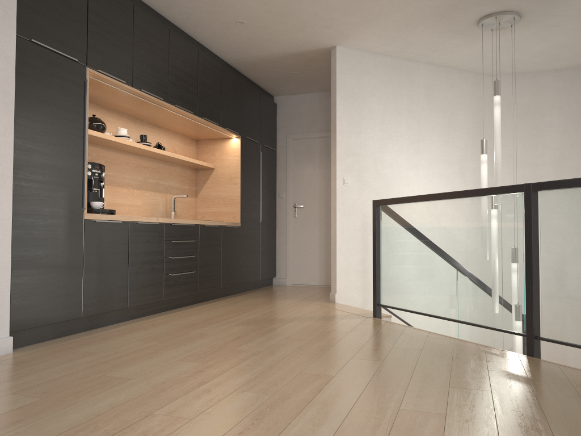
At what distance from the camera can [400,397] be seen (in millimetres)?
2161

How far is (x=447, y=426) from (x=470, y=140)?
16.0ft

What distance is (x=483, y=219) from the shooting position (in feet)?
10.7

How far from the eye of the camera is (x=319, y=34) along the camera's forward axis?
16.4 feet

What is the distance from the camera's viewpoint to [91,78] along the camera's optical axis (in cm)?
380

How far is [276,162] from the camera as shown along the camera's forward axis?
7176 mm

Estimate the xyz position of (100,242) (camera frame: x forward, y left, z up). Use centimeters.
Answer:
(371, 140, -18)

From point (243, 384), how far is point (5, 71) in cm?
227

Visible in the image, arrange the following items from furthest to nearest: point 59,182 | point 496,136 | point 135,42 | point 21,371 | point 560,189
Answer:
1. point 496,136
2. point 135,42
3. point 59,182
4. point 560,189
5. point 21,371

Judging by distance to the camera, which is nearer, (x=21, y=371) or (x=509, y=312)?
(x=21, y=371)

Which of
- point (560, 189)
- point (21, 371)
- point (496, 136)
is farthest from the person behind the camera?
point (496, 136)

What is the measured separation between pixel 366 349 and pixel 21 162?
2.39 meters

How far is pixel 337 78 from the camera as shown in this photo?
5.31 meters

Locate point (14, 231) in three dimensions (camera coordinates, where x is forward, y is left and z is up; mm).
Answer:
(3010, 1651, -83)

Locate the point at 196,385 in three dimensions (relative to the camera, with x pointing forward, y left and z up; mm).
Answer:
(2318, 435, -772)

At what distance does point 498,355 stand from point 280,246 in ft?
14.6

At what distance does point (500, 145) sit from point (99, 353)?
3658mm

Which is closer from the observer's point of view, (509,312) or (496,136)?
(509,312)

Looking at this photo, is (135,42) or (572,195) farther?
(135,42)

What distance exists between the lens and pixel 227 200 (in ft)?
19.9

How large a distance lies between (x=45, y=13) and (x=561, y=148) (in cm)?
558

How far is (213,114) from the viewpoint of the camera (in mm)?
5395

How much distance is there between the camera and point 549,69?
19.9 ft
